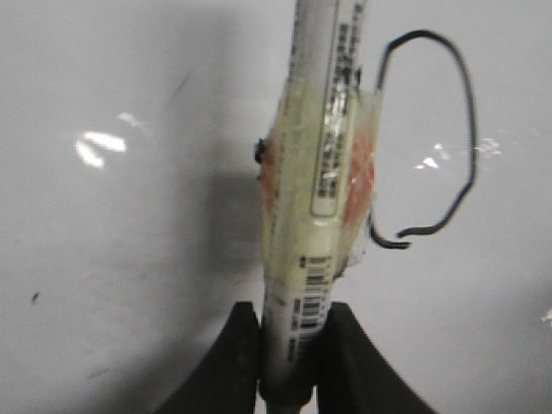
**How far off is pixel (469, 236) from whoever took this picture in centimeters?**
17.8 cm

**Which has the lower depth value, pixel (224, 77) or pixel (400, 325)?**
pixel (224, 77)

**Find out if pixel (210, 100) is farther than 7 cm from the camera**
yes

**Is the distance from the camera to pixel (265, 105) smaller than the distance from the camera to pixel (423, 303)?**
yes

